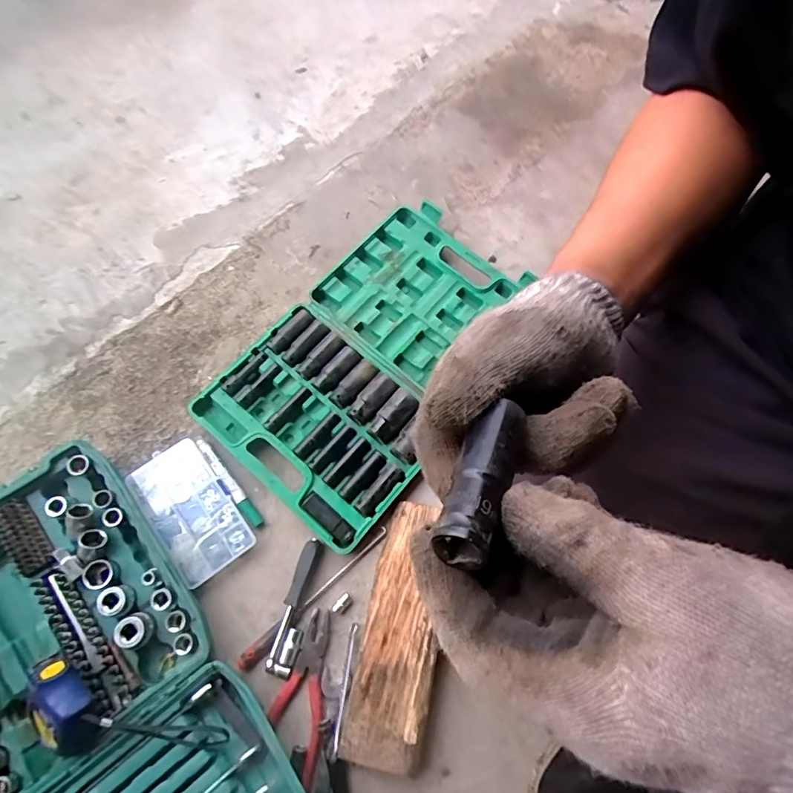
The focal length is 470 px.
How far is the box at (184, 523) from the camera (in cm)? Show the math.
Edges: (161, 451), (230, 563)
True size across the view ≈ 17.4 cm
Size in the image = √((230 - 161)² + (563 - 451)²) = 132 px
Distance = focal length × true size / size in the image = 470 × 17.4 / 132 = 62.0 cm
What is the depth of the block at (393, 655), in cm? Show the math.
Edges: (430, 505), (377, 772)
True size across the view ≈ 32.9 cm
Size in the image = √((430 - 377)² + (772 - 505)²) = 272 px
Distance = focal length × true size / size in the image = 470 × 32.9 / 272 = 56.8 cm
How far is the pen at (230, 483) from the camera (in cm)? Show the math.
Edges: (196, 439), (261, 527)
True size across the view ≈ 14.8 cm
Size in the image = √((261 - 196)² + (527 - 439)²) = 109 px
Distance = focal length × true size / size in the image = 470 × 14.8 / 109 = 63.8 cm
